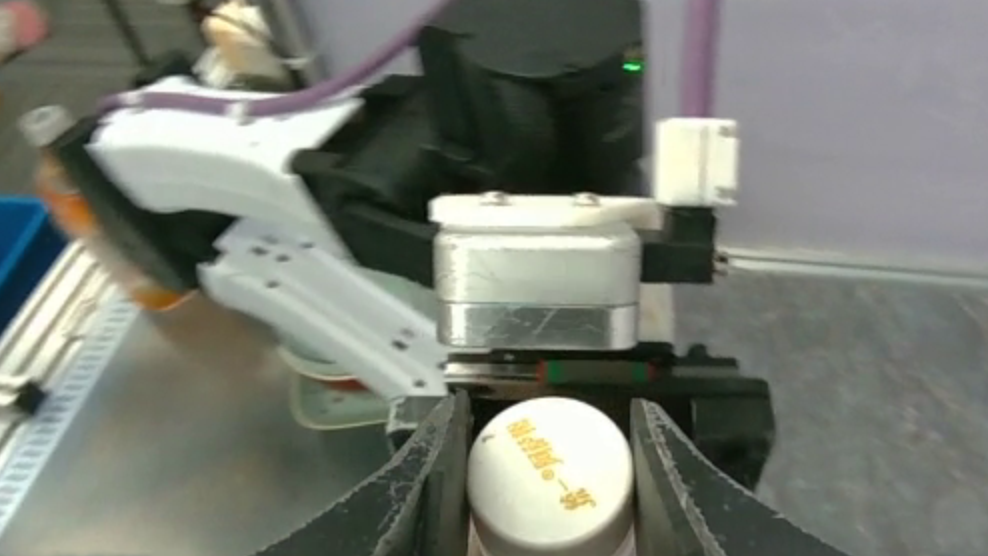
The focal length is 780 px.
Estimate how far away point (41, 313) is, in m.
0.77
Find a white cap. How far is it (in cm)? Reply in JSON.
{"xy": [553, 471], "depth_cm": 12.9}
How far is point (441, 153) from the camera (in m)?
0.27
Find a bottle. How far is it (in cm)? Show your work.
Pixel: (37, 121)
Edge pixels: (26, 113), (151, 308)
Span in pixels = sqrt((151 - 26)**2 + (308 - 113)**2) = 232 px
Real span ~ 19.8 cm
Depth = focal length * real span / span in pixels = 780 * 19.8 / 232 = 66.6 cm
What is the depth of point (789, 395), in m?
0.63
